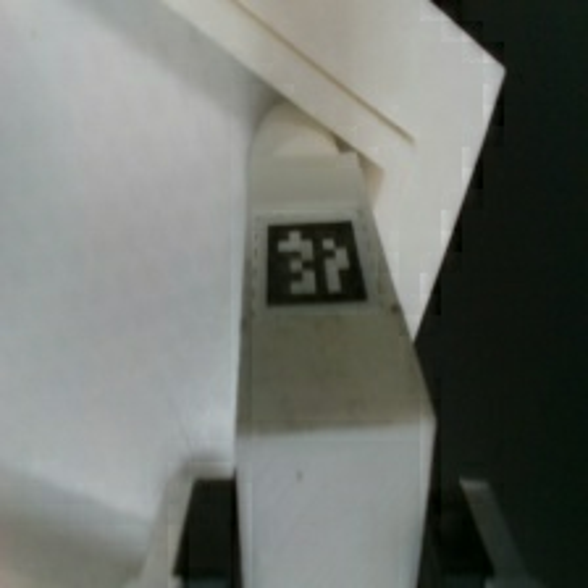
Question: From the camera's point of view, is pixel <190, 145> or pixel <423, 350> farther away?
Answer: pixel <423, 350>

Question: Pixel <263, 108> is how far from the camera in centimeters? Leave out the unit.
Answer: 14.4

Question: What's the camera's distance to pixel <111, 371> in centimeters? Leave out the unit.
Answer: 16.3

Question: What's the depth of pixel <106, 158> in this frame in centimeters? Leave out the unit.
Answer: 14.2

Question: distance from camera to pixel <124, 80> in centimeters? Leave out the unit.
Answer: 13.6

Question: Where along the depth axis is pixel <534, 557>, counting from the camera in centimeters? Leave out the unit.
Answer: 23.2

